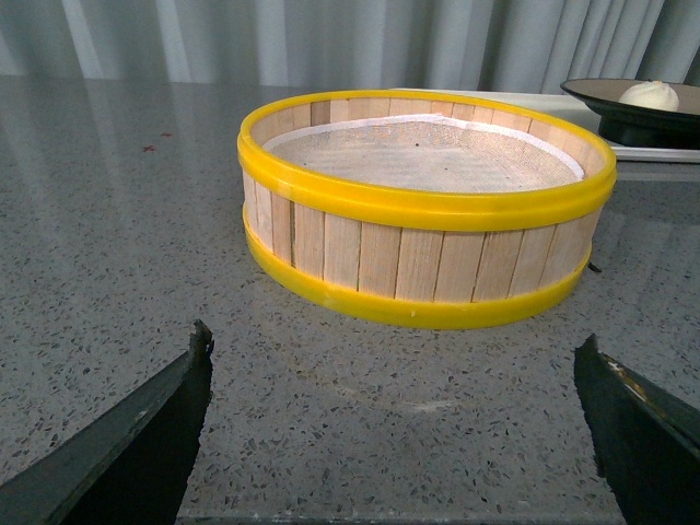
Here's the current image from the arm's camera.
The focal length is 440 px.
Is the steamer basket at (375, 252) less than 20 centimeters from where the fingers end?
yes
